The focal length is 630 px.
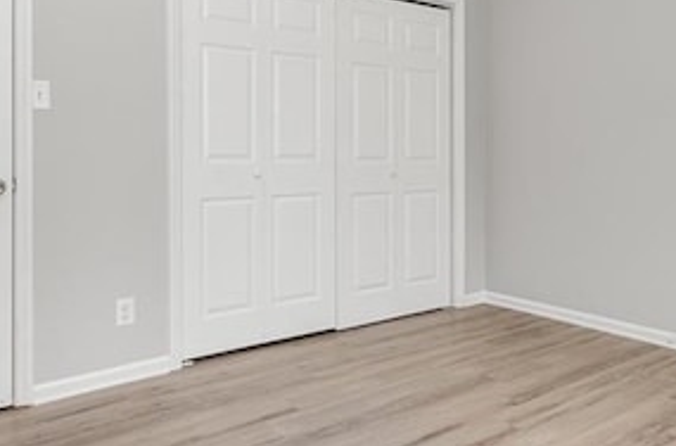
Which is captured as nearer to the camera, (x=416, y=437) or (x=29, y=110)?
(x=416, y=437)

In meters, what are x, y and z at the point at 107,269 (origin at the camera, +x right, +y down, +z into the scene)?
(-1.02, 0.19, 3.13)

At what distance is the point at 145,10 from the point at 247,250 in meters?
1.33

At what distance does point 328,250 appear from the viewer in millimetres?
3857

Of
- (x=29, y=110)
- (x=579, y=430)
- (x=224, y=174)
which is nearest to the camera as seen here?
(x=579, y=430)

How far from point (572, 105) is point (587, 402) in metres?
1.90

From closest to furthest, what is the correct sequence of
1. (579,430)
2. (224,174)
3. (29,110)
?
(579,430) < (29,110) < (224,174)

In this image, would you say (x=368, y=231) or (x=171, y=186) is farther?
(x=368, y=231)

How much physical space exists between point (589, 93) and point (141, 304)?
276 cm

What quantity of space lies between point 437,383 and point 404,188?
151 centimetres

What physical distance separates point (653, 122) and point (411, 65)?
158cm

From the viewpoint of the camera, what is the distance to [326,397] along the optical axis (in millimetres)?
2903

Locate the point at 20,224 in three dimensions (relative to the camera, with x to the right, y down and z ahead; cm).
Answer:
(-130, -2, 291)

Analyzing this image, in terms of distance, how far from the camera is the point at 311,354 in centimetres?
352

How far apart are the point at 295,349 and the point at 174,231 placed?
93 cm

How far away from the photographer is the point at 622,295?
354 centimetres

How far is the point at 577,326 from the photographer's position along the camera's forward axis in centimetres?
379

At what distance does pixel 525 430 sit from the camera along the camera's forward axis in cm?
242

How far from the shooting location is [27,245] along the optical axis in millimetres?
2925

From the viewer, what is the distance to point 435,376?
3.08 meters

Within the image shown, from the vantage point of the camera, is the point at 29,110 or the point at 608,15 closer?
the point at 29,110

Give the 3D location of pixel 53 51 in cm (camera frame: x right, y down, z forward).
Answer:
(-121, -77, 291)

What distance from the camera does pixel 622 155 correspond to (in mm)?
3465
